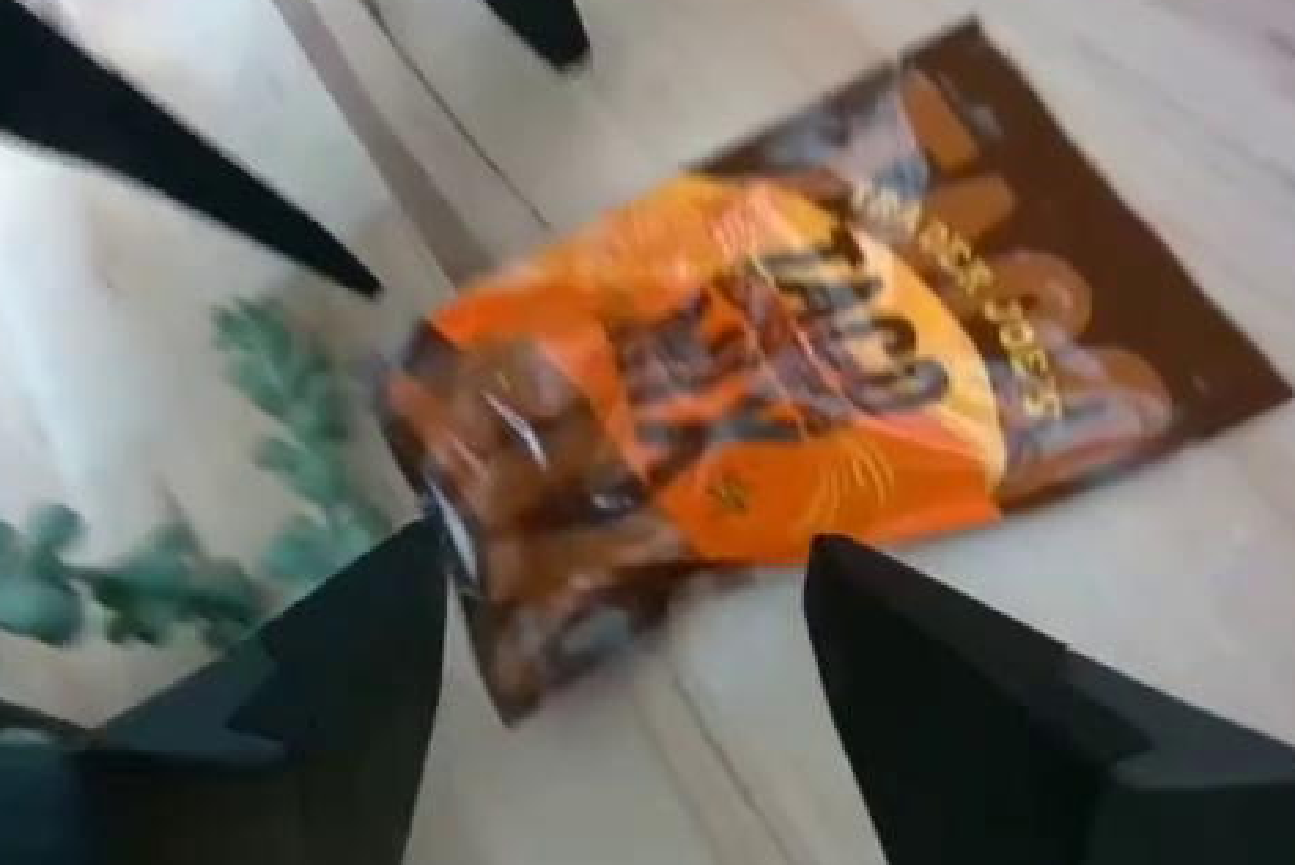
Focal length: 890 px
how far away is the taco seasoning packet from the camera in this shot
Report lengths in millimetres. Reply in plain English. Along the camera's viewing axis, the taco seasoning packet is 141 millimeters out.
how big is the taco seasoning packet lengthwise
Report lengths in millimetres. Reply in plain English. The overall length of the taco seasoning packet works out to 119 millimeters.
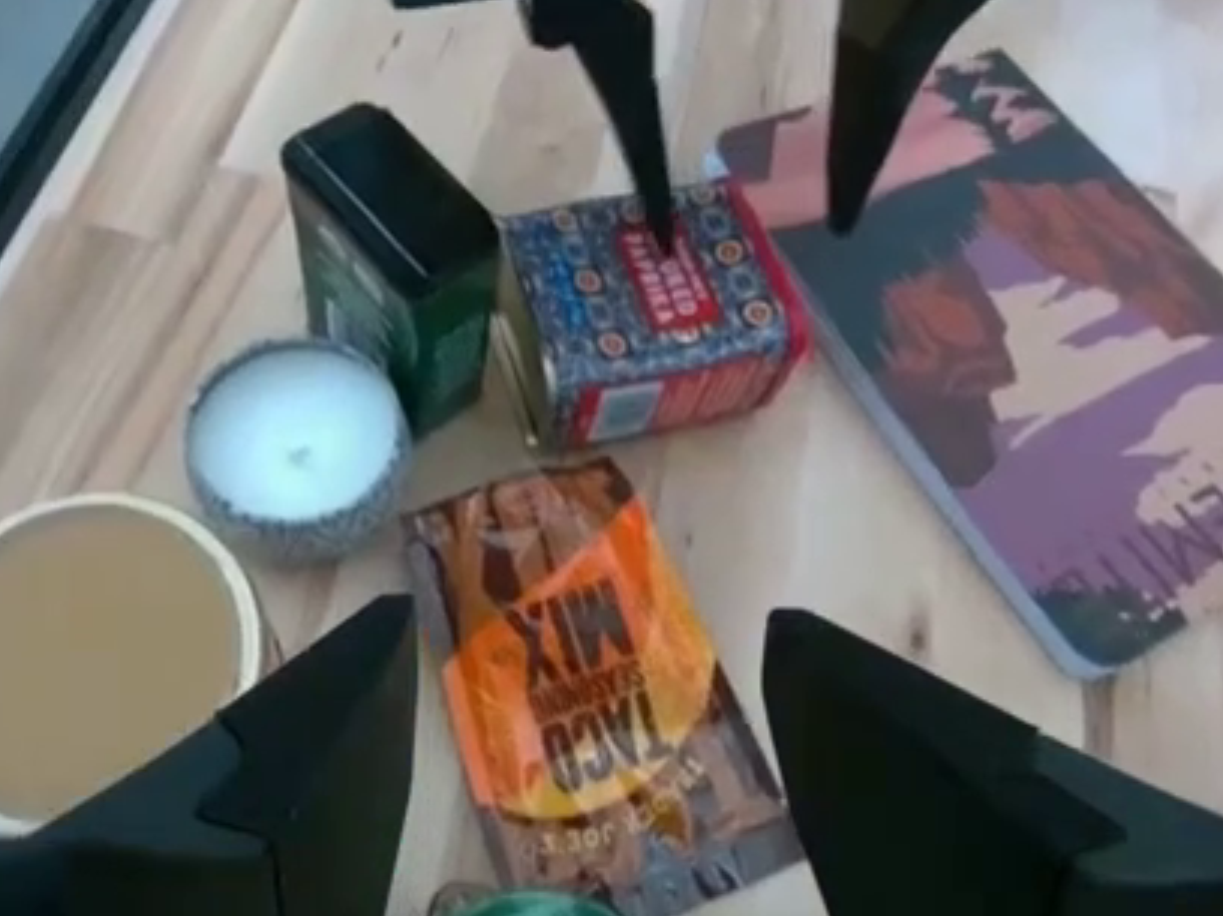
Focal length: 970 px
how far away is the green tin @ (392, 220) from the camera in this shot
Report lengths in millimetres. Reply in plain English. Along the camera's viewing axis, the green tin @ (392, 220) is 237 millimeters out.
how big is the packet @ (626, 791) lengthwise
Report lengths in millimetres. Reply in plain English. The overall length of the packet @ (626, 791) works out to 122 millimeters.
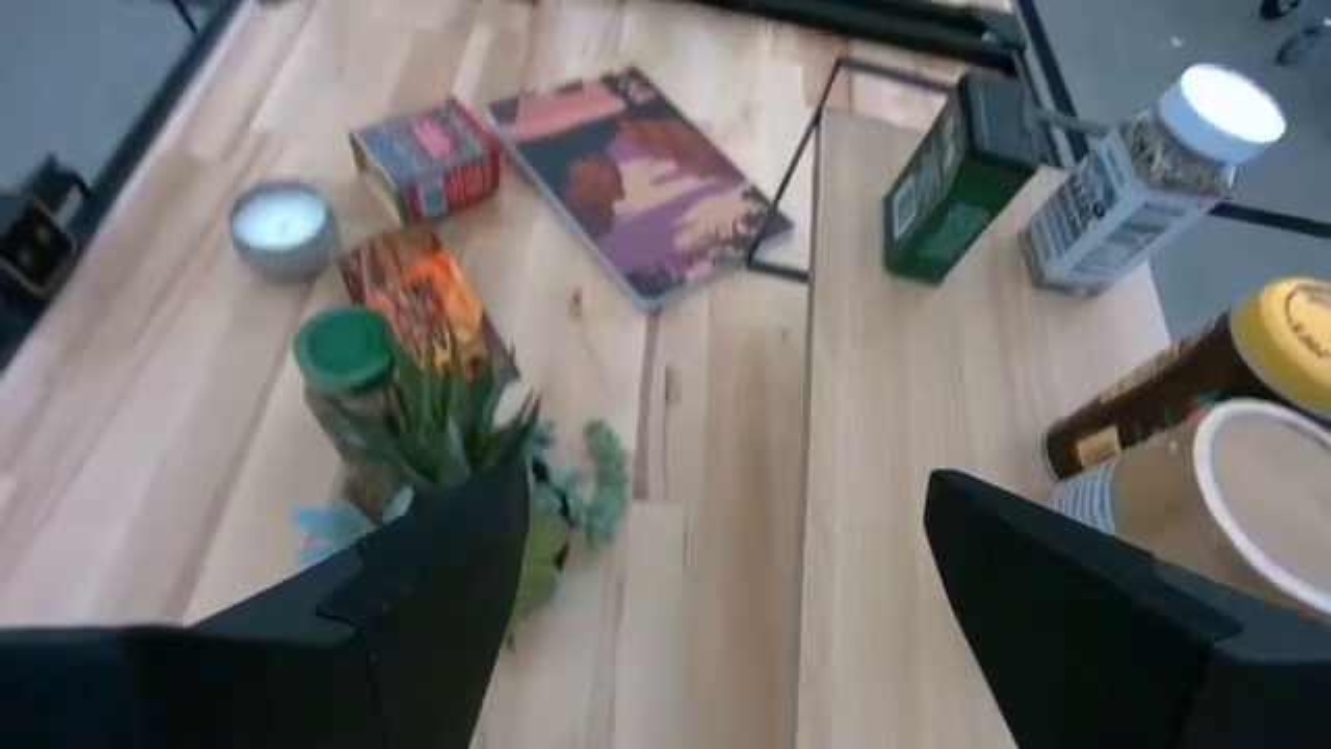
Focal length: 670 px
how far away is the green-topped jar from the camera in this shot
Report lengths in millimetres. Reply in plain English. Along the camera's viewing axis, the green-topped jar is 308 millimeters out.
how big is the green-topped jar lengthwise
Report lengths in millimetres. Reply in plain English. The overall length of the green-topped jar works out to 72 millimeters.
